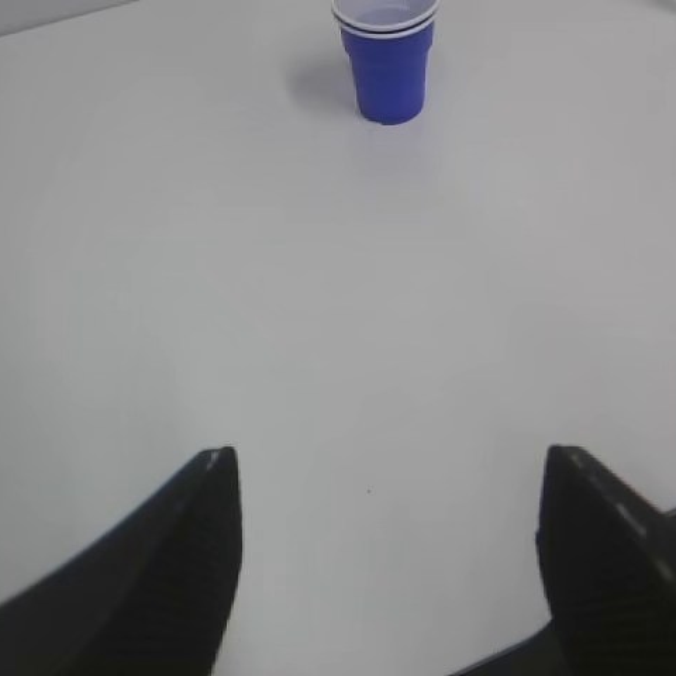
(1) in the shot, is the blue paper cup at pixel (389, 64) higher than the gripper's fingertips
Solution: Yes
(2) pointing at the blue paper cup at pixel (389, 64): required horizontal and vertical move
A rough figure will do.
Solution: 0 centimetres to the right and 6 centimetres up
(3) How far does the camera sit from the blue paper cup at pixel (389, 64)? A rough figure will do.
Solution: Around 47 centimetres
